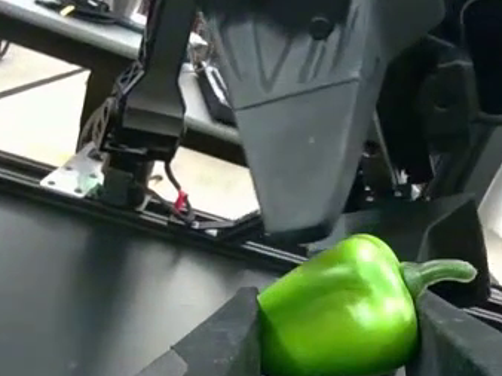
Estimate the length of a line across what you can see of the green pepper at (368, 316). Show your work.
Physical span ≈ 2.6 cm
Endpoints: (364, 235), (371, 374)
Apparent span = √((371 − 364)² + (374 − 235)²) = 139 px
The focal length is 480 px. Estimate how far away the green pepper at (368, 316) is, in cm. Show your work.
Distance from the camera = focal length × physical span ÷ apparent span = 480 × 2.6 ÷ 139 = 9.0 cm
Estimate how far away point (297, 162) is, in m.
0.094
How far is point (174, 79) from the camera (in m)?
0.502
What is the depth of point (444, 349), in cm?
8.0
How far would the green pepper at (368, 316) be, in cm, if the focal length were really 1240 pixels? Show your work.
Distance from the camera = focal length × physical span ÷ apparent span = 1240 × 2.6 ÷ 139 = 23.2 cm
